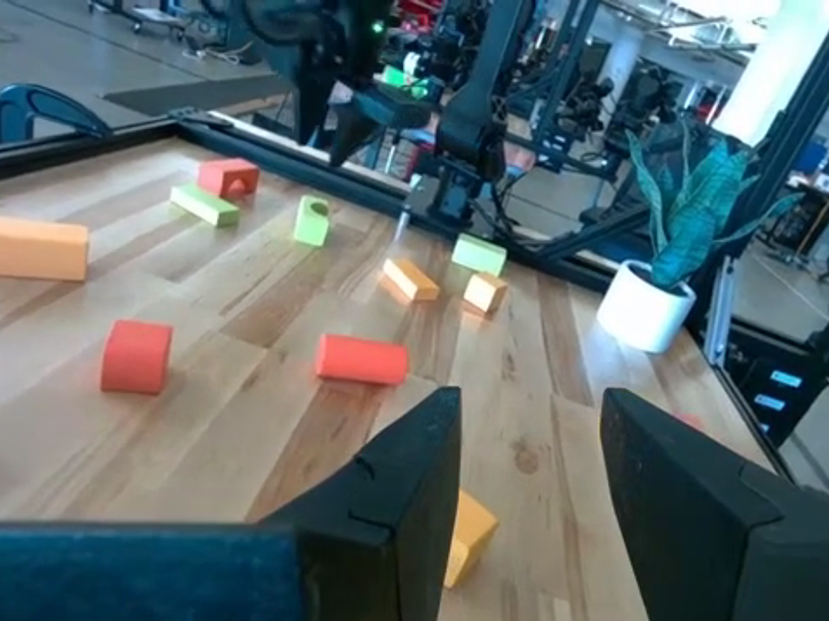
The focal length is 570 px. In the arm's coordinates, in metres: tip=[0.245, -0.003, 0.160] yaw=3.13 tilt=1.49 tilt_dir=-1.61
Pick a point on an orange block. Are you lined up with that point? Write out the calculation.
Orange block: pixel (21, 249)
Spot straight below the gripper: below the picture
Offset right in the picture: about -0.282 m
Offset up in the picture: about 0.259 m
Picture right, in the arm's axes = (cos(yaw), sin(yaw)) = (cos(3.13), sin(3.13)) = (-1.000, 0.012)
Picture up, in the arm's axes = (-sin(yaw), cos(yaw)) = (-0.012, -1.000)
Move = offset right * picture right + offset up * picture up = -0.282 * (-1.000, 0.012) + 0.259 * (-0.012, -1.000) = (0.279, -0.262) m
Goal = tip + move = (0.245, -0.003) + (0.279, -0.262) = (0.524, -0.265) m
Distance to move = sqrt(0.279^2 + (-0.262)^2) = 0.383 m
Lined up (within 0.02 m)? 0.383 >= 0.02, so no
